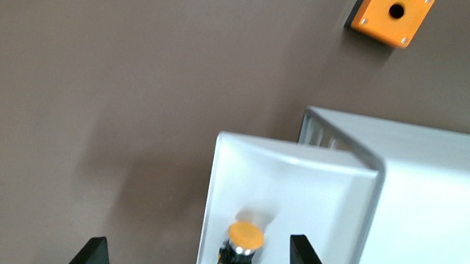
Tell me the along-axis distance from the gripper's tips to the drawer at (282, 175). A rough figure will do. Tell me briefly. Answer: Estimated 5 inches.
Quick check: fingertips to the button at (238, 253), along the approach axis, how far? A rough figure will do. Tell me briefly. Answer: Roughly 5 inches.
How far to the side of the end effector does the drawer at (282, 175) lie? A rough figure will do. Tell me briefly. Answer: Approximately 3 inches to the right.
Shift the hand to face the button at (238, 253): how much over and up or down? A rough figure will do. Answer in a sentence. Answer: The offset is 1 inch to the right and 3 inches down.
